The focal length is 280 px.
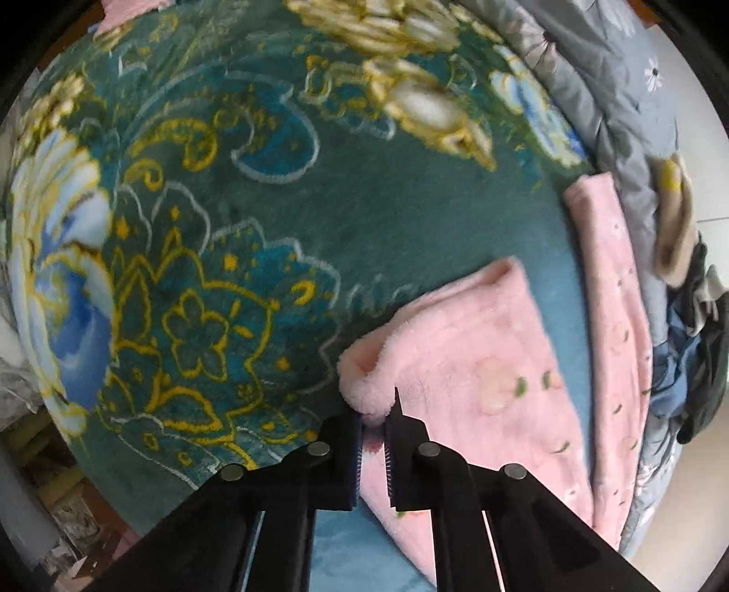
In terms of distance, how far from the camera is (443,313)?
0.495 feet

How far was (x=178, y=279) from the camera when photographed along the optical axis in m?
0.124

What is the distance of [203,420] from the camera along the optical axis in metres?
0.127

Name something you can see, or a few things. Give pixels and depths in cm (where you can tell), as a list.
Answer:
- grey floral quilt (606, 91)
- dark green floral blanket (319, 218): 14.9 cm

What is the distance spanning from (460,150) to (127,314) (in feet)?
0.824

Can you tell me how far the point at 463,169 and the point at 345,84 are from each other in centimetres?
11.0

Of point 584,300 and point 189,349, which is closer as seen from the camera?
point 189,349

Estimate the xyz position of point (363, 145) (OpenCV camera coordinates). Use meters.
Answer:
(-0.002, -0.112, 0.157)

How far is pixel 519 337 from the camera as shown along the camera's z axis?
0.177 meters

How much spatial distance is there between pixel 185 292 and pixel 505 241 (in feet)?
0.708

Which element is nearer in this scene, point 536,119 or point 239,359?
point 239,359

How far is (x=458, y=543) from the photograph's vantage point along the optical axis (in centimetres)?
4.2

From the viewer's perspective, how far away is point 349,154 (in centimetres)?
15.4

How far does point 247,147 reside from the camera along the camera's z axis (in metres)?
0.134

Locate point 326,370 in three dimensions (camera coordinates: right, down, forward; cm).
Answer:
(-2.2, 2.7, 14.9)

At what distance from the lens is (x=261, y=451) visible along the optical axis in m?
0.137

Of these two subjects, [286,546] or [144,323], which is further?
[144,323]
